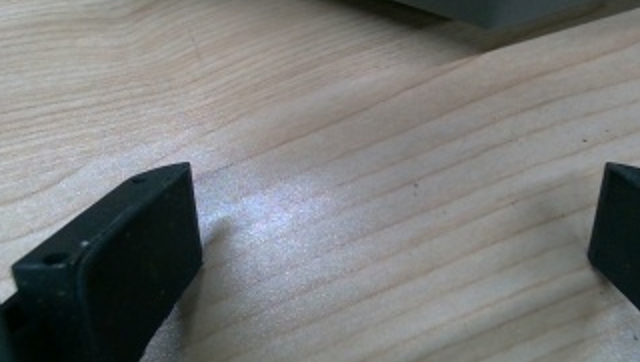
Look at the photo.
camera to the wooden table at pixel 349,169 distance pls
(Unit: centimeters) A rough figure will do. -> Its depth is about 11 centimeters.
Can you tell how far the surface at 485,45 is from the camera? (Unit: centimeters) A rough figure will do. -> It's roughly 12 centimeters from the lens.
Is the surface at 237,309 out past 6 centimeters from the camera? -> Yes
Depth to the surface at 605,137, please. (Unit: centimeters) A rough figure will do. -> I'd estimate 11 centimeters.
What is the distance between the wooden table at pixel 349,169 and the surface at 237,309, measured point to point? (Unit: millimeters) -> Around 42 millimeters, point to point.
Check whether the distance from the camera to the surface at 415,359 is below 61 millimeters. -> No
